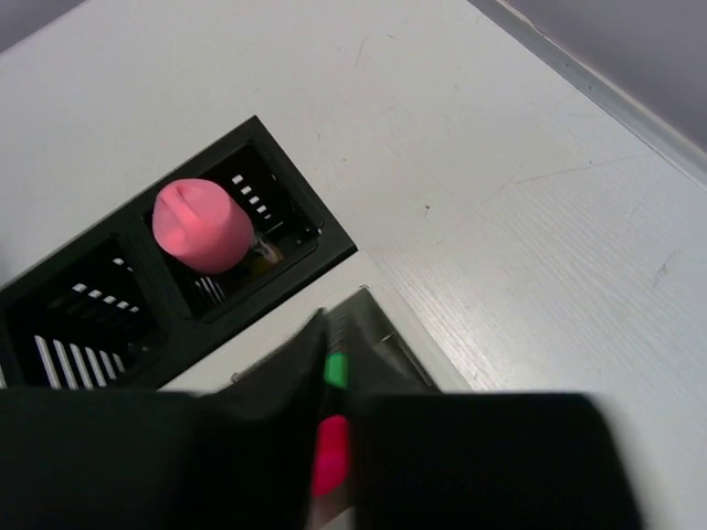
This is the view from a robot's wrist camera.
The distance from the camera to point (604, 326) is 12 inches.
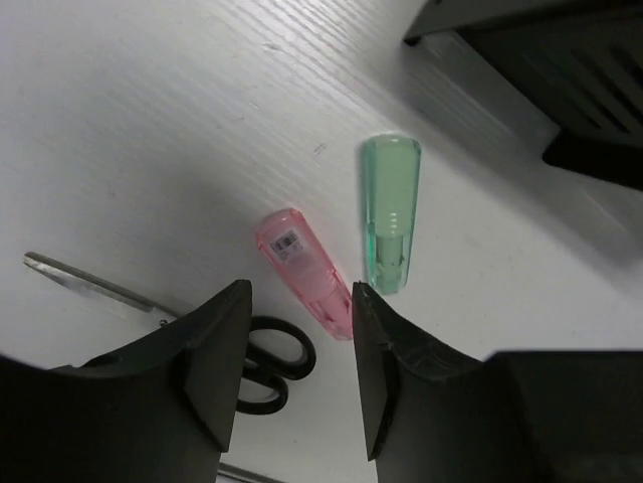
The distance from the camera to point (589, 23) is 4 inches.
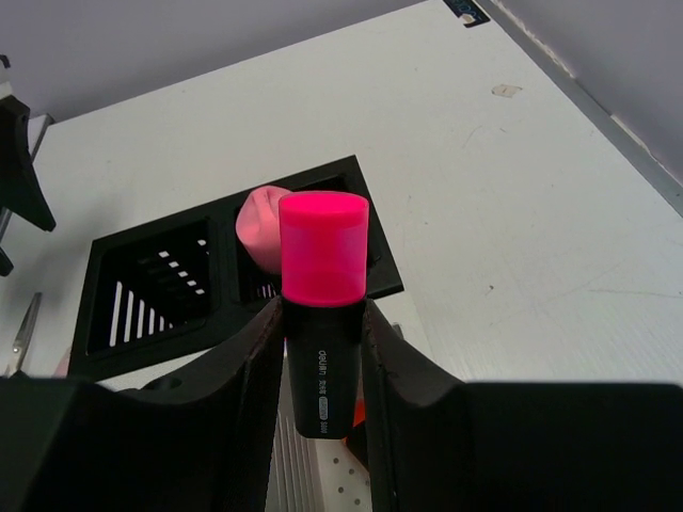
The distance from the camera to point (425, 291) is 14 inches.
